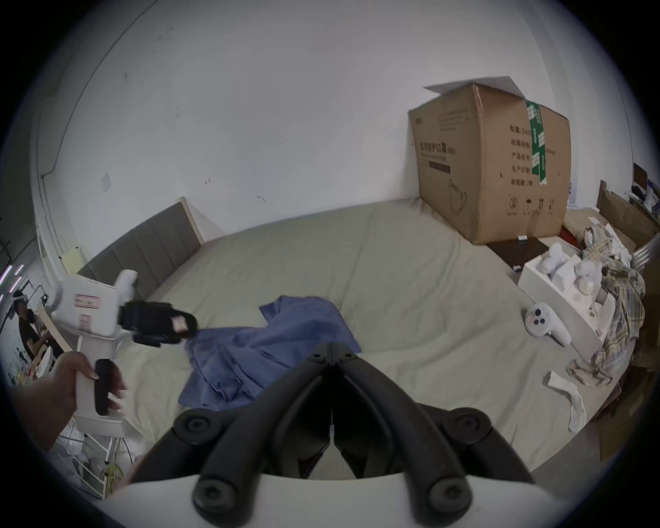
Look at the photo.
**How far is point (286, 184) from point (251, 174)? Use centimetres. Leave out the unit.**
23

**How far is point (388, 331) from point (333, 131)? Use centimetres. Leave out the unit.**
98

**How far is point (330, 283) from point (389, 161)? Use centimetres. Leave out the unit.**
81

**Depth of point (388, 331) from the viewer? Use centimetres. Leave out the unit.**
35

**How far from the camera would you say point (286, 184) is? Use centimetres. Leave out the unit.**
104

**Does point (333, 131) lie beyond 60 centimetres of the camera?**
Yes

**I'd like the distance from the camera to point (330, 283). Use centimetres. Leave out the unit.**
52

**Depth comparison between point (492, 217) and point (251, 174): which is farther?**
point (251, 174)

